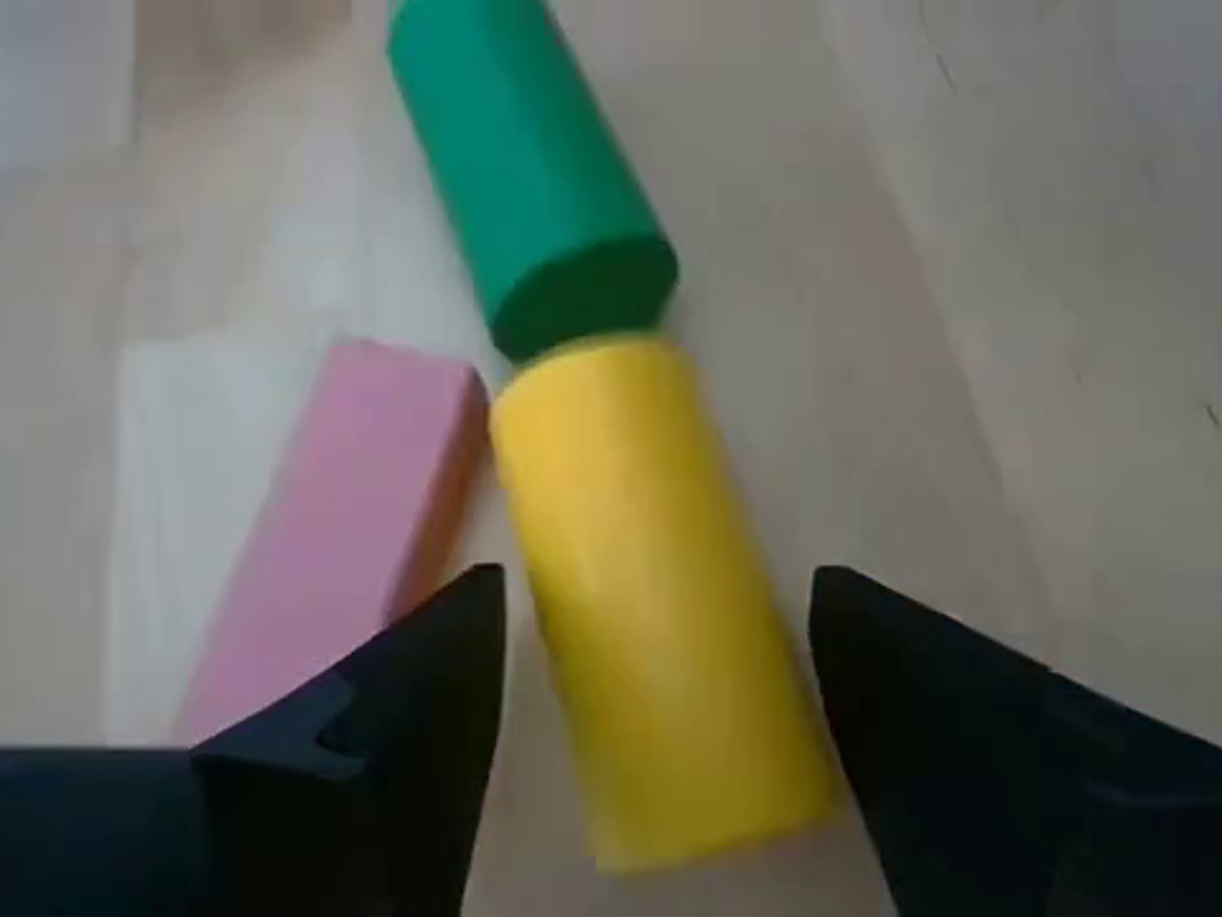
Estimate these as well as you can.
the yellow cylinder located at x=693, y=724 long side = 6 centimeters
the yellow cylinder located at x=693, y=724 grip opening = 3 centimeters
measured depth of the pink block = 11 centimeters
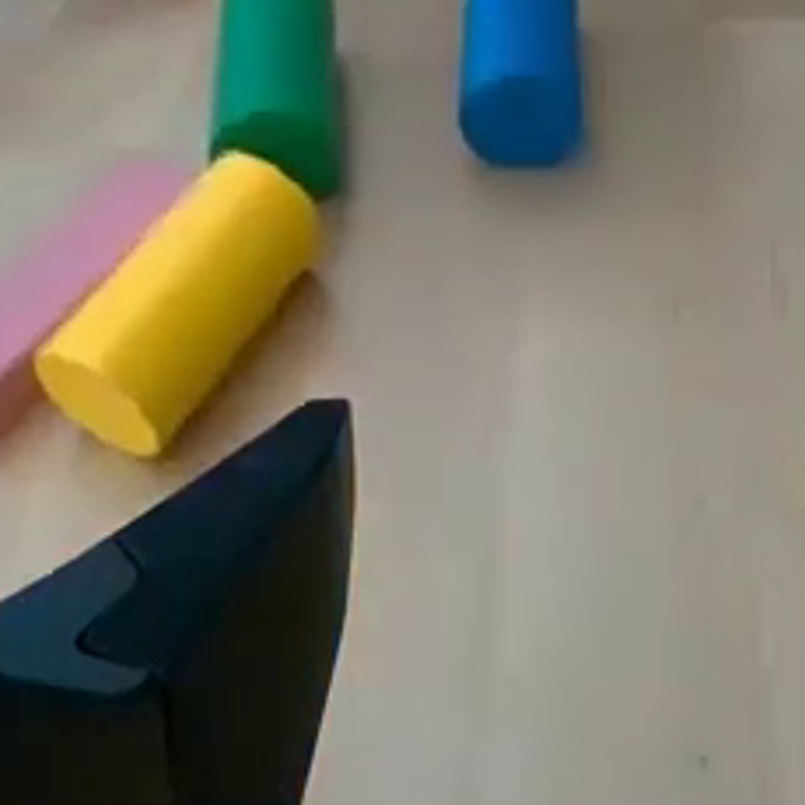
measured depth of the yellow cylinder located at x=131, y=362 = 21 centimeters
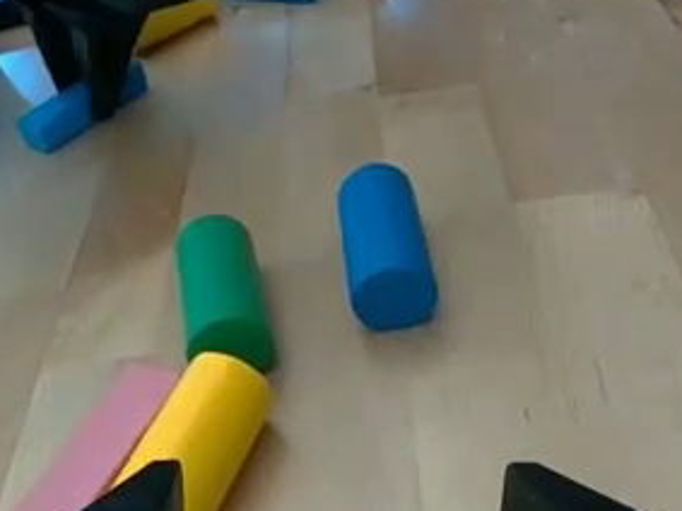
measured depth of the green cylinder located at x=227, y=324 = 26 centimeters
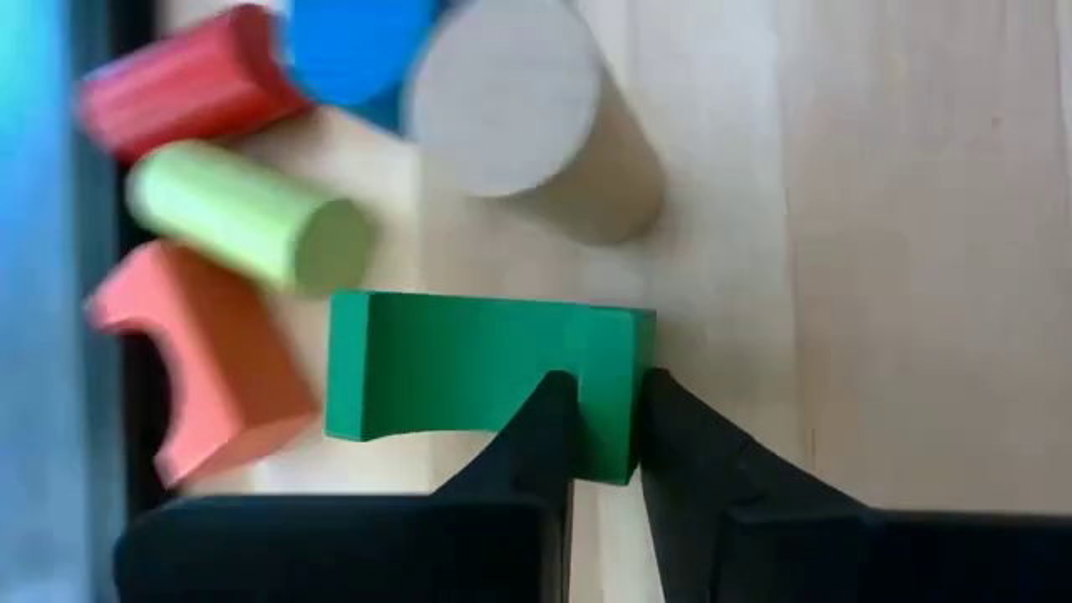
measured depth of the yellow-green cylinder located at x=270, y=225 = 13 centimeters
